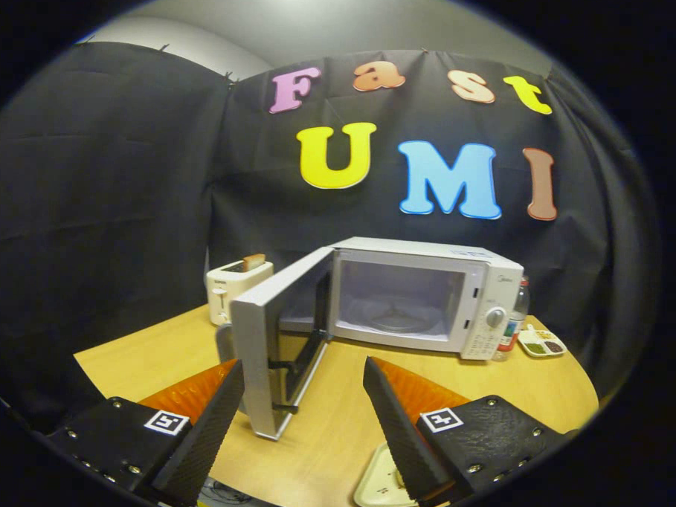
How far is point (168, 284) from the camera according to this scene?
2.735ft

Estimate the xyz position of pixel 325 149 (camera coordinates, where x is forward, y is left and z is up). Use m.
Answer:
(0.871, 0.037, 0.464)

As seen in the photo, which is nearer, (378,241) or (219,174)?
(378,241)

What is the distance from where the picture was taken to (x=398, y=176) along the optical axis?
0.788 meters

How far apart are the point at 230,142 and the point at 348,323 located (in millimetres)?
1064

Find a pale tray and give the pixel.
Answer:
(376, 477)

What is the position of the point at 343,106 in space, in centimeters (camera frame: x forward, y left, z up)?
(83.7, -4.9, 69.7)

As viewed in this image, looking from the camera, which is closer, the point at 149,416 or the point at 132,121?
the point at 149,416

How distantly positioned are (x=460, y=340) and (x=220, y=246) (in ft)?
3.376

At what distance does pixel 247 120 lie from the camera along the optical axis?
967 millimetres

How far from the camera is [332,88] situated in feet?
2.767

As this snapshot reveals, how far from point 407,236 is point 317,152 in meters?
0.498

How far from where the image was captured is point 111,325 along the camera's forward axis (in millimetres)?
568

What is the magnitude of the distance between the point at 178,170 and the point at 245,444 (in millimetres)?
1089

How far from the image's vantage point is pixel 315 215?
901mm

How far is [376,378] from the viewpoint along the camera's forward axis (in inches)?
4.68

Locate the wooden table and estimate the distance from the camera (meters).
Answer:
(149,354), 0.369 meters

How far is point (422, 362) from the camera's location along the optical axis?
16.76 inches
